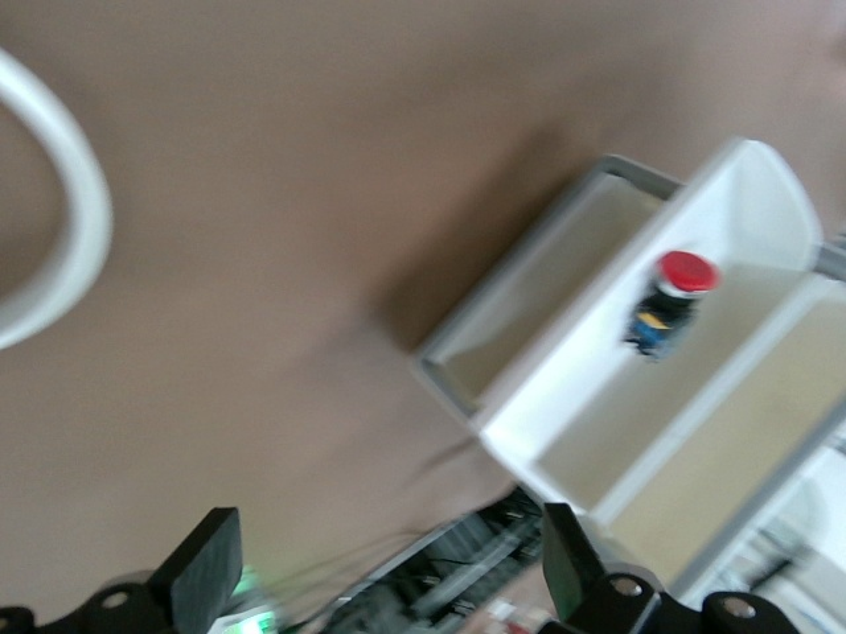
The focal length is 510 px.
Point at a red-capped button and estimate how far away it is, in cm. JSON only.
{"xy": [689, 271], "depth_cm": 34.1}
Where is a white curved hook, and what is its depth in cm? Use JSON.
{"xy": [74, 263], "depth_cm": 27.0}
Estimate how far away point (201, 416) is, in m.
0.39
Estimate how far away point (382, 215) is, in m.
0.38
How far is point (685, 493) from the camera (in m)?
0.35
